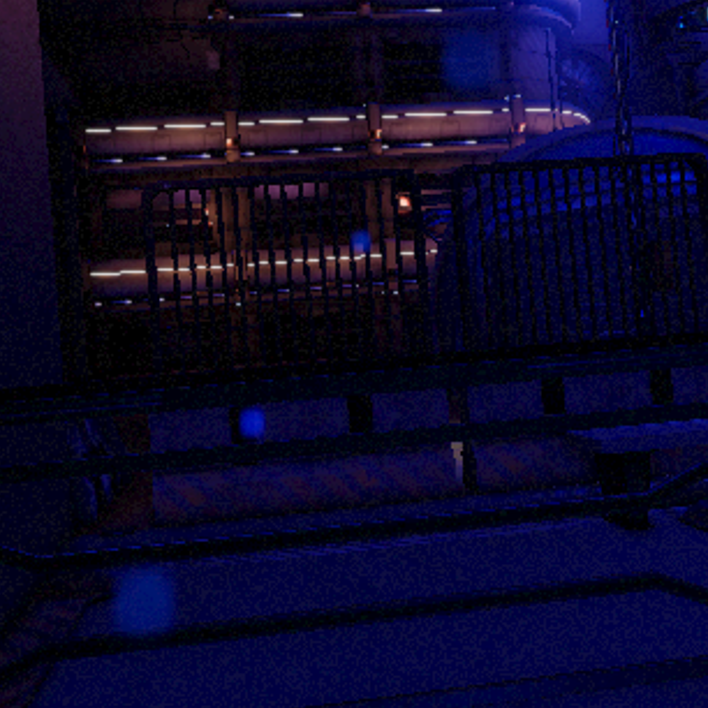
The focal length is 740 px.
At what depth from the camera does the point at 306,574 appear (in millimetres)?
4826

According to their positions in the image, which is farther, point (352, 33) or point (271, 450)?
point (352, 33)

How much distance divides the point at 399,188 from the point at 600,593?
2497 centimetres

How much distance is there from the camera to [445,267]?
14907mm

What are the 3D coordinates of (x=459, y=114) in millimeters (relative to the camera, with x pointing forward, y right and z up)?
(25192, 3519, 8248)

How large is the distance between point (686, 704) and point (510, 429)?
64.3 inches

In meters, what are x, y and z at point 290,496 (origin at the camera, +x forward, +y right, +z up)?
(6.11, -0.54, -1.15)

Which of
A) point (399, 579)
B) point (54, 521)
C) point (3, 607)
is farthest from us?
point (54, 521)

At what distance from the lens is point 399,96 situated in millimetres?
26173

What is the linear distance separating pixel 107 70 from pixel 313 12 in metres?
7.58

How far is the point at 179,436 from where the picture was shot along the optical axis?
603cm

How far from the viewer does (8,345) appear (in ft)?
14.5

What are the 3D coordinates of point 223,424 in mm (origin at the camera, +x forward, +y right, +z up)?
(6088, -1098, -568)

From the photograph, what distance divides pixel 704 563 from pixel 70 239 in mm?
22145

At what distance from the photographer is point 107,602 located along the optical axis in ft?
14.9

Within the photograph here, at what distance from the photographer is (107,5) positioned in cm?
1759

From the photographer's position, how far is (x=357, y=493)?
619cm

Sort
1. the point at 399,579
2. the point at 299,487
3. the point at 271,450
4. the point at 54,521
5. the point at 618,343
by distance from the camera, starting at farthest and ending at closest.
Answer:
1. the point at 299,487
2. the point at 54,521
3. the point at 399,579
4. the point at 618,343
5. the point at 271,450

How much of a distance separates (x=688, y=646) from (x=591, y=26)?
3771 centimetres

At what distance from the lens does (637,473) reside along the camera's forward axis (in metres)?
5.36

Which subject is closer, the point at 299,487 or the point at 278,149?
the point at 299,487

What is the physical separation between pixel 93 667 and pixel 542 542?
302 cm

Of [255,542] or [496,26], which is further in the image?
[496,26]
